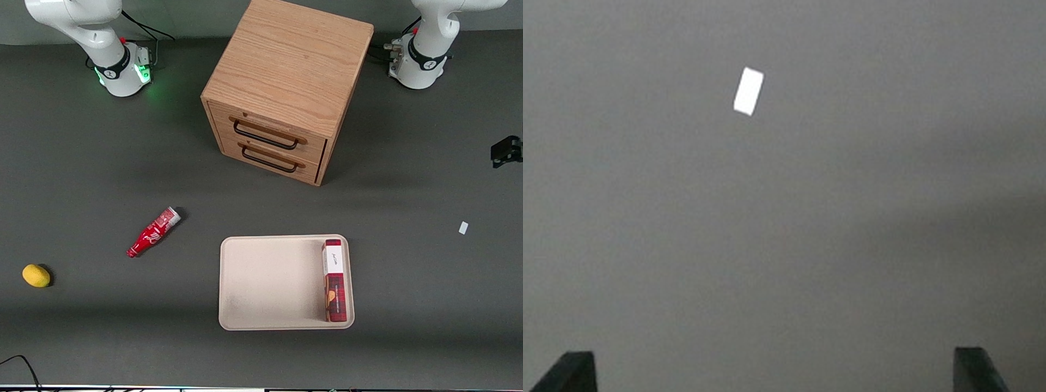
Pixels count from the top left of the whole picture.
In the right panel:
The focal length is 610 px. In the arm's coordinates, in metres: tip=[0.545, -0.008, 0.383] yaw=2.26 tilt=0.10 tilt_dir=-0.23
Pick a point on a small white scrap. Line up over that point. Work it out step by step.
Small white scrap: pixel (750, 91)
Where the gripper would land: (833, 119)
Gap right in the image ~ -0.071 m
Gap up in the image ~ 0.025 m
Image right, in the arm's axes = (cos(yaw), sin(yaw)) = (cos(2.26), sin(2.26)) = (-0.636, 0.772)
Image up, in the arm's axes = (-sin(yaw), cos(yaw)) = (-0.772, -0.636)
Move = gap right * image right + gap up * image up = -0.071 * (-0.636, 0.772) + 0.025 * (-0.772, -0.636) = (0.026, -0.071) m
Goal = tip + move = (0.545, -0.008) + (0.026, -0.071) = (0.571, -0.079) m
Length of the move = sqrt(0.026**2 + (-0.071)**2) = 0.076 m
Lined up already (within 0.02 m)? 0.076 >= 0.02, so no
